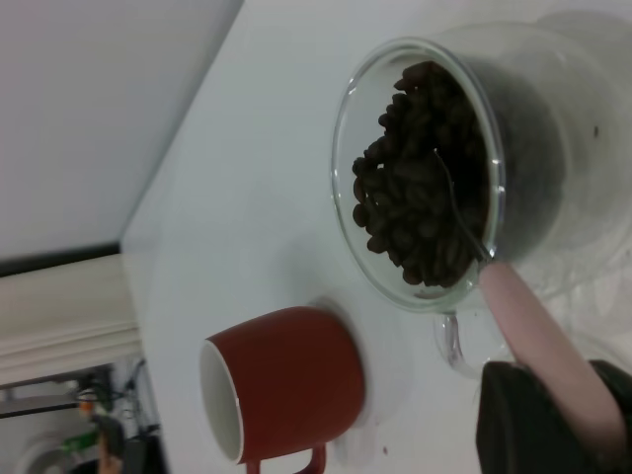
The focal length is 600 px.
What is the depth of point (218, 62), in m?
0.51
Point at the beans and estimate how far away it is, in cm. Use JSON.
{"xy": [420, 193], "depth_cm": 19.1}
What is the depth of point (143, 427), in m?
1.44
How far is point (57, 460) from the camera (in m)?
2.44
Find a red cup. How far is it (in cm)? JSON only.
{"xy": [287, 386], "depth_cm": 35.1}
